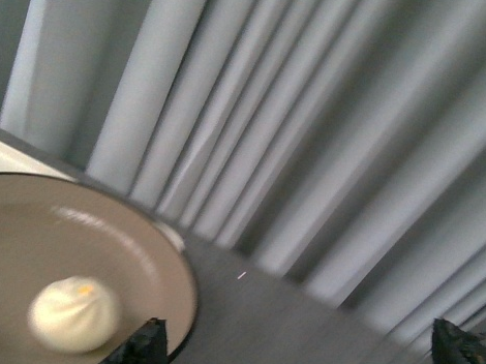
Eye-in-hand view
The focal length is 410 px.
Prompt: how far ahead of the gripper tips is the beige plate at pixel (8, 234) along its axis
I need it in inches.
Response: 9.0 inches forward.

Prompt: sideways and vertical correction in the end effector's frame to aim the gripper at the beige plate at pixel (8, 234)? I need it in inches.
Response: Aligning the claw with the beige plate at pixel (8, 234) in the tool frame takes 8.8 inches left and 4.0 inches down.

